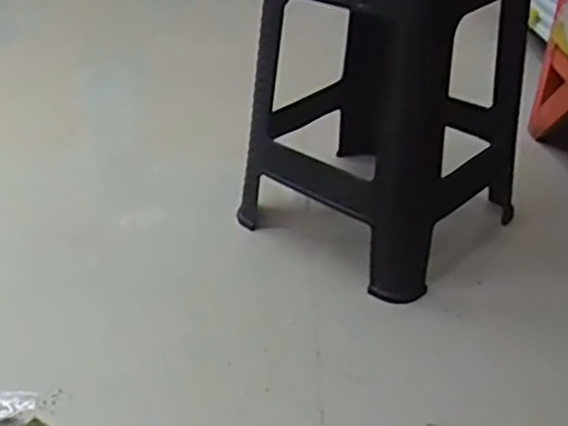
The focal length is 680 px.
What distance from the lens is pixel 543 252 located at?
117.7 centimetres

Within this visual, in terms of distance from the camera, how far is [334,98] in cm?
118.6

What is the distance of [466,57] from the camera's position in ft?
3.892

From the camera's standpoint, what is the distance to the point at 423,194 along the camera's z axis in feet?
3.197

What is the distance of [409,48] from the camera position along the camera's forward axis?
920 millimetres

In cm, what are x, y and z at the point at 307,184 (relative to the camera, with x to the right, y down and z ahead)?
(3.4, -4.2, 104.8)

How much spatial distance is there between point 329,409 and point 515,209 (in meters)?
0.577

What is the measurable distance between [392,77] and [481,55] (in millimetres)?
329

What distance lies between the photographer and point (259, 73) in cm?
105.5

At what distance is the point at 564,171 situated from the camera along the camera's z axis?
4.056 feet

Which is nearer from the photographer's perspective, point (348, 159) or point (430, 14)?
point (430, 14)

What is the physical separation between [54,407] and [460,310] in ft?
1.853

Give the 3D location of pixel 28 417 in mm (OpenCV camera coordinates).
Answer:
(-314, 251, 807)

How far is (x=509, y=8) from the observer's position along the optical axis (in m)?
1.066

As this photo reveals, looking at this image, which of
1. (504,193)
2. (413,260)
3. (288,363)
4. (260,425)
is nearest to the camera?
(260,425)

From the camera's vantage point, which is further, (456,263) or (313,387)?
(456,263)

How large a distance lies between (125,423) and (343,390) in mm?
276

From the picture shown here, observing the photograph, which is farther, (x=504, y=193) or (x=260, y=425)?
(x=504, y=193)

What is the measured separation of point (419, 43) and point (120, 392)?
0.597 meters

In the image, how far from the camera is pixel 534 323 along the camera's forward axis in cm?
92.9

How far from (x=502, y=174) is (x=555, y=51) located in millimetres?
362

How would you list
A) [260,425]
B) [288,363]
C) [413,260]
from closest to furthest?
[260,425] < [288,363] < [413,260]

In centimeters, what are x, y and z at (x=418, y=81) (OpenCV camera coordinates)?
(18.1, -17.6, 94.2)
